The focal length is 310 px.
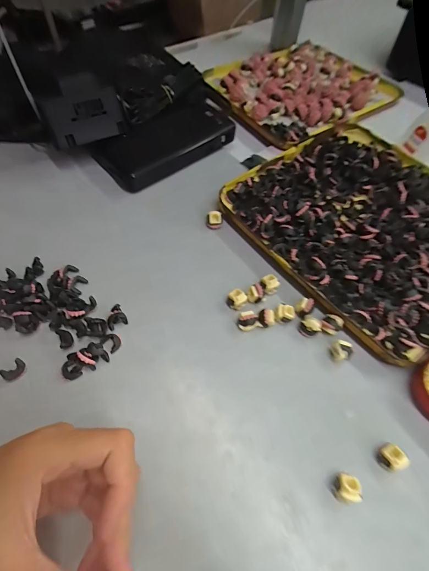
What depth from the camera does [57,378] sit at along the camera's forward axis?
230mm

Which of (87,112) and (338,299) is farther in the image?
(87,112)

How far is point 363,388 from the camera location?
0.244 m

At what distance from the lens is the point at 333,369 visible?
0.818ft

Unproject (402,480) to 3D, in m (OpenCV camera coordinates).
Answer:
(0.129, 0.134, 0.211)

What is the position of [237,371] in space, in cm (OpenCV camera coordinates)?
(1.8, 6.9, 24.4)

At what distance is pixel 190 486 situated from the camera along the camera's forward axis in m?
0.199

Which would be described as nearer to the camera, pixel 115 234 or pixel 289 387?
pixel 289 387

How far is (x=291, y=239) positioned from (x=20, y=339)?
0.819 ft

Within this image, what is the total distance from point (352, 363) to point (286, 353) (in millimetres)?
55

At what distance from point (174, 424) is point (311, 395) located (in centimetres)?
10.6

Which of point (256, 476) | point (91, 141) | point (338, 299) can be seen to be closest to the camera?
point (256, 476)

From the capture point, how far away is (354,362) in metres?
0.253

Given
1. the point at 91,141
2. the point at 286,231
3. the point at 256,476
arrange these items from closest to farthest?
the point at 256,476
the point at 286,231
the point at 91,141

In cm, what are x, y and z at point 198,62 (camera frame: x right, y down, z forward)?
(-3.0, -42.7, 58.8)

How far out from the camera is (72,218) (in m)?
0.316

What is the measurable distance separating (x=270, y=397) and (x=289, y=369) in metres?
0.027

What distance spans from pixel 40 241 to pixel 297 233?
257 millimetres

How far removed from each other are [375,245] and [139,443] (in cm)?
26.7

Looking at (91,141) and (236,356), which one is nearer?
(236,356)

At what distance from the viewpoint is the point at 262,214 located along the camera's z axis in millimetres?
298

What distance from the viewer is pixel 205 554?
0.602 feet

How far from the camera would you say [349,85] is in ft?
1.540
